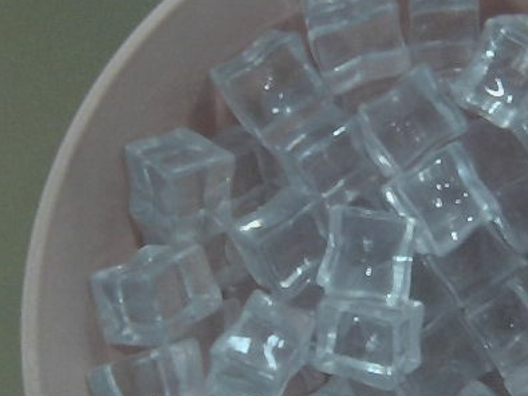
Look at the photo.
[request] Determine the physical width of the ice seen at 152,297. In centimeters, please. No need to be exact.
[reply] 3 centimeters.
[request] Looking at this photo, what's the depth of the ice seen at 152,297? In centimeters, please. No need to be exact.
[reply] 15 centimeters.
